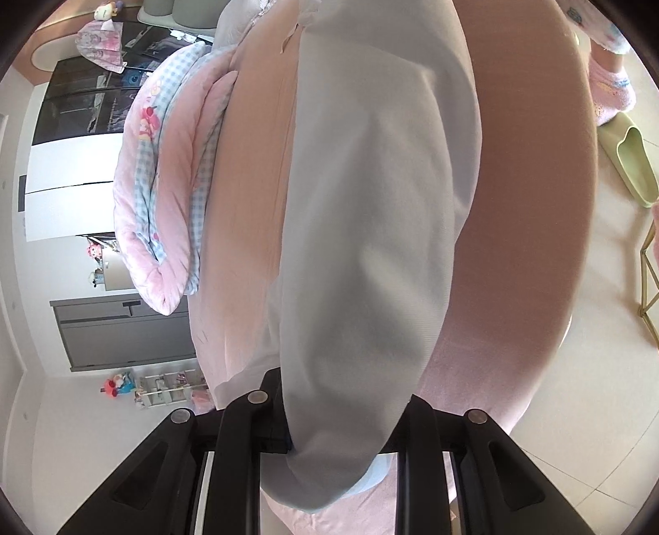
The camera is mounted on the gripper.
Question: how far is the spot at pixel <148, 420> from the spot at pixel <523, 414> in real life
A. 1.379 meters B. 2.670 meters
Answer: B.

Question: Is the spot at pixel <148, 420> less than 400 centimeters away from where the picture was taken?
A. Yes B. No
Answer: A.

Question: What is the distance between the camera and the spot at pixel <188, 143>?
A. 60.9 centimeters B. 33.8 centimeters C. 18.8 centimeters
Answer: A.

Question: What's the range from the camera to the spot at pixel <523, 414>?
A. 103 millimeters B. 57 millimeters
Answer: A.

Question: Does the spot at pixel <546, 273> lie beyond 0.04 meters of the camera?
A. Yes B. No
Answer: A.

